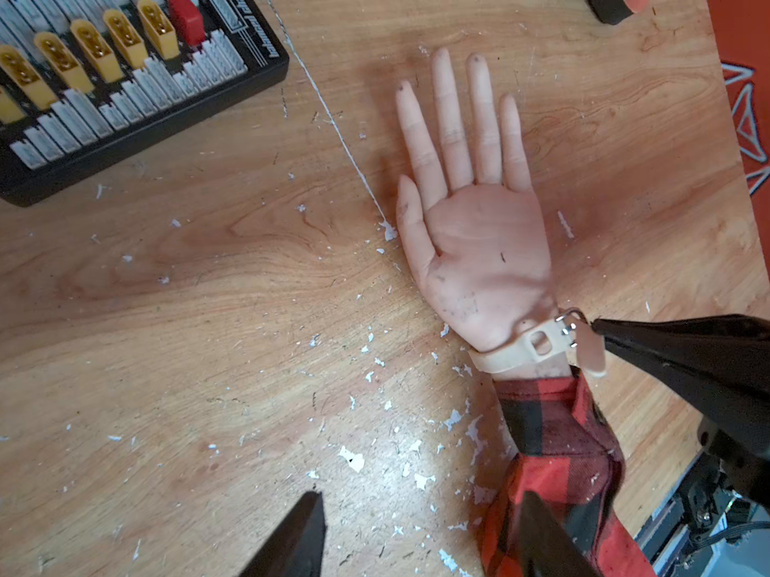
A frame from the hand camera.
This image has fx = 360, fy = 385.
Specify the displacement of the fingertips to the black connector board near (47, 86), resolved along the gripper's left-right, up-down and forward-back axes. Report lengths in metres. No need to be exact.
left by 0.15 m, up by 0.10 m and forward by 0.11 m
what's the forward distance to the small cream-beige wristwatch from the fingertips along the approach axis
Report lengths in metres. No need to be exact.
around 0.12 m
What is the forward (approach-axis) distance from the jaw tips to the plaid sleeve? Report lengths in metres. No need to be exact.
around 0.09 m
Should the hand be moved left or right to match up with the small cream-beige wristwatch?
right
Quick one: lateral offset from the jaws to the plaid sleeve? Report lengths in metres. No need to be exact.
right by 0.09 m
